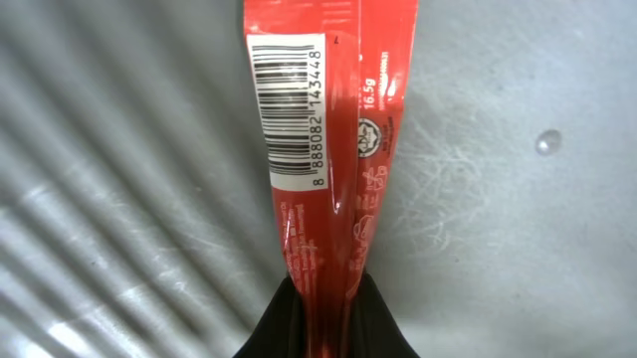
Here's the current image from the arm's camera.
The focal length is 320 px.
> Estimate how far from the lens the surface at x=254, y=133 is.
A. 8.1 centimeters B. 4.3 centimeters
A. 8.1 centimeters
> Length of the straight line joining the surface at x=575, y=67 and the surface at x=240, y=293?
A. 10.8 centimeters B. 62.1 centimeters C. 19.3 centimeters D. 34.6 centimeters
A. 10.8 centimeters
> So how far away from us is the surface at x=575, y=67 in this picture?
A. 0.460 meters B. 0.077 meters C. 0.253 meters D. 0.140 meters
B. 0.077 meters
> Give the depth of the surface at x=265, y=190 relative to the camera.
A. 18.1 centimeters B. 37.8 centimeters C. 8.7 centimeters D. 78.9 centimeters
C. 8.7 centimeters
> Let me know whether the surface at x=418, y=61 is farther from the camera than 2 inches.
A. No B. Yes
B. Yes
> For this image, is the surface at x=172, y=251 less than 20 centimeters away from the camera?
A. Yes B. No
A. Yes
